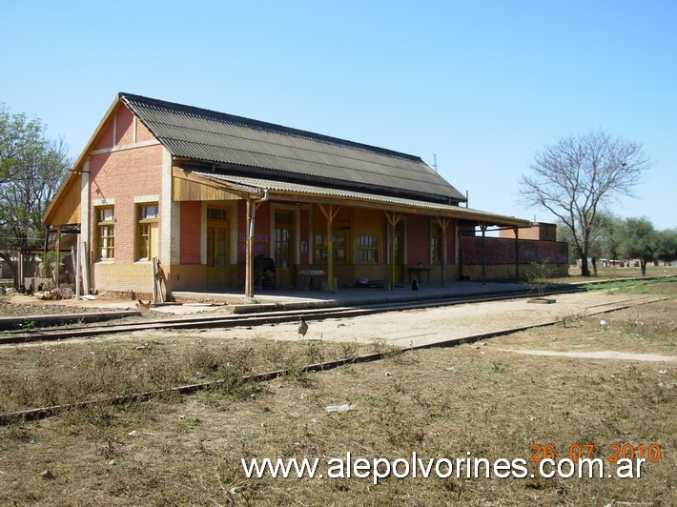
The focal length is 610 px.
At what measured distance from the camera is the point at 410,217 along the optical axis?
1019 inches

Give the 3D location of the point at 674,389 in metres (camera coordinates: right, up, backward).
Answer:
(3.51, -1.42, -6.42)

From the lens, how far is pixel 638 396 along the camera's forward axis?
6133 mm

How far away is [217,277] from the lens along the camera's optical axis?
730 inches

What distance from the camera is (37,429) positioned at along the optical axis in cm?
489

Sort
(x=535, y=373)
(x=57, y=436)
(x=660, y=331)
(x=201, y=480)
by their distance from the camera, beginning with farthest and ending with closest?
(x=660, y=331) > (x=535, y=373) > (x=57, y=436) > (x=201, y=480)

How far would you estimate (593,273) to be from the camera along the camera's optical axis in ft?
140

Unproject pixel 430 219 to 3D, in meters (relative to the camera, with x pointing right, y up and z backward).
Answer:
(4.10, 1.51, -27.38)

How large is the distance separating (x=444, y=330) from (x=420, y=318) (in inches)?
89.8

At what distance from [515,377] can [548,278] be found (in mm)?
27938

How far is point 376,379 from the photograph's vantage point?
6992 mm

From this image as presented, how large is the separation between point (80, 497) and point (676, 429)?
4567 millimetres

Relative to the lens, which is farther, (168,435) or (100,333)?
(100,333)

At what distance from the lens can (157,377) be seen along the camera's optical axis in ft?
21.3

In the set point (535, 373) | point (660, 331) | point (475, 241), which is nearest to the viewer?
point (535, 373)

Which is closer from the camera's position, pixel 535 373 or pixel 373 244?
pixel 535 373

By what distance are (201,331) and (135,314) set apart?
2.75 m

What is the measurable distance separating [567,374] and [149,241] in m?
14.0

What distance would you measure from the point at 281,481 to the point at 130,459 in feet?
3.74

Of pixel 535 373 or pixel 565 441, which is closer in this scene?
pixel 565 441

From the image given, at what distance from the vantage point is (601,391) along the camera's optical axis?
21.0ft

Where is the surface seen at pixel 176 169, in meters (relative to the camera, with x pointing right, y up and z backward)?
(-4.53, 2.36, -17.20)

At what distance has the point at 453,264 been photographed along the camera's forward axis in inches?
1139
